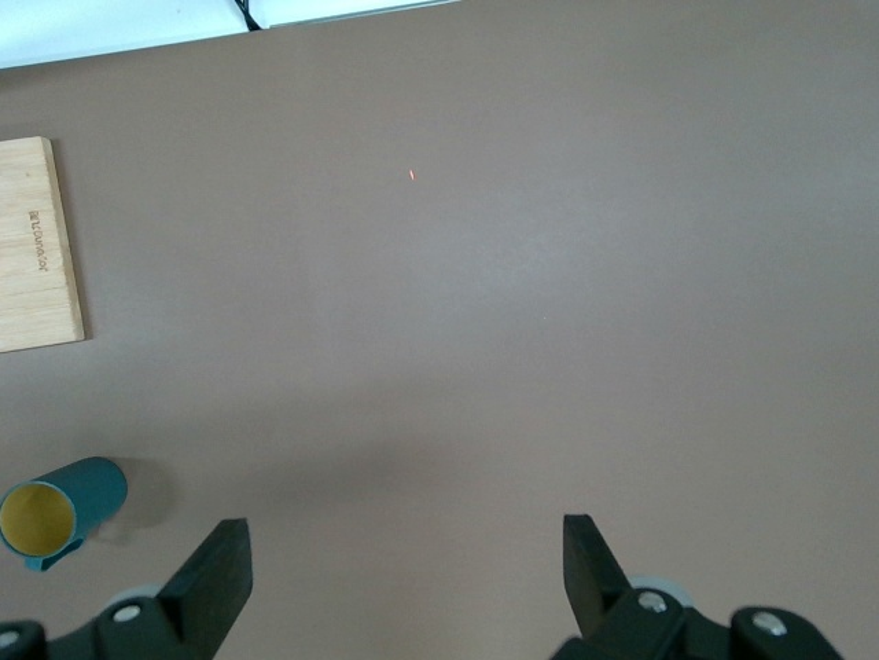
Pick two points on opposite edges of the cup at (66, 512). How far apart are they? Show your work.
True span ≈ 8.0 cm
Opposite edges: (41, 476), (84, 538)
Span in the image = √((84 − 41)² + (538 − 476)²) = 75 px
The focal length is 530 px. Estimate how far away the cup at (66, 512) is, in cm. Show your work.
Depth = focal length × true span ÷ span in the image = 530 × 8.0 ÷ 75 = 56.5 cm
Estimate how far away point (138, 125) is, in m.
0.621
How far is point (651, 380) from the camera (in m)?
0.632
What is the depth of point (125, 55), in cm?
61.8
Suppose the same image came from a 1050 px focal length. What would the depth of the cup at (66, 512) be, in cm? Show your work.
Depth = focal length × true span ÷ span in the image = 1050 × 8.0 ÷ 75 = 112.0 cm
